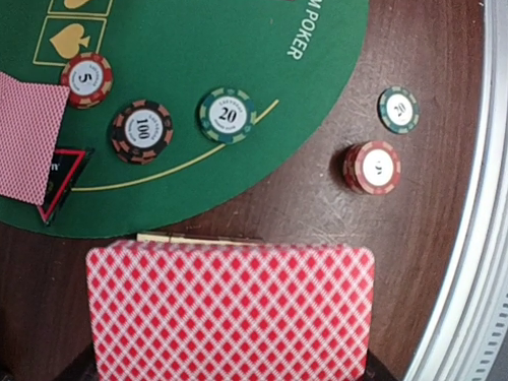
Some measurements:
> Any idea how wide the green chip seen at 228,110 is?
about 4.0 cm
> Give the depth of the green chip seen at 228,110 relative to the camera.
about 24.0 cm
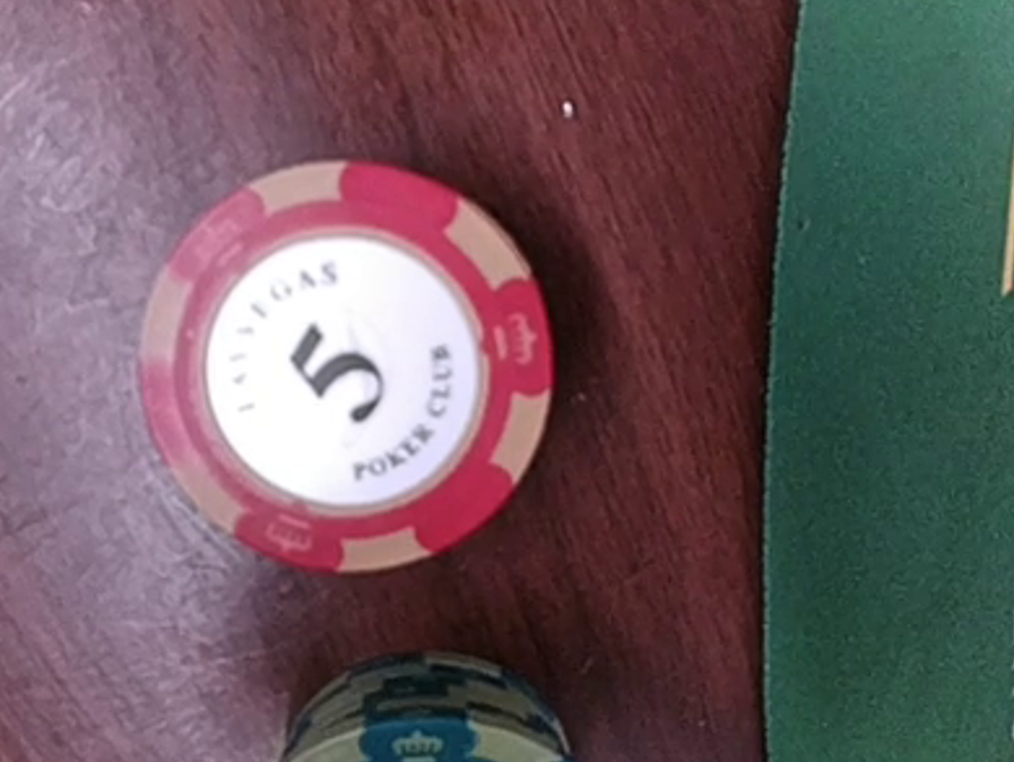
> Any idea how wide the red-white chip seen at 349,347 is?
about 3.9 cm
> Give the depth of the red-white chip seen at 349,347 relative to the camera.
about 8.2 cm
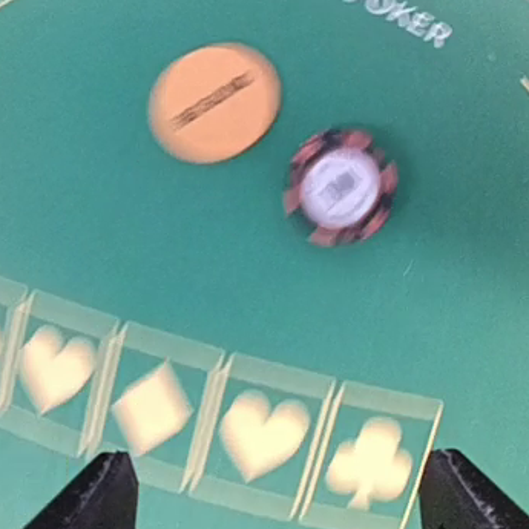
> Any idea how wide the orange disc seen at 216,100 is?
about 5.5 cm
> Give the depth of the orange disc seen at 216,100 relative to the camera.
about 20.8 cm
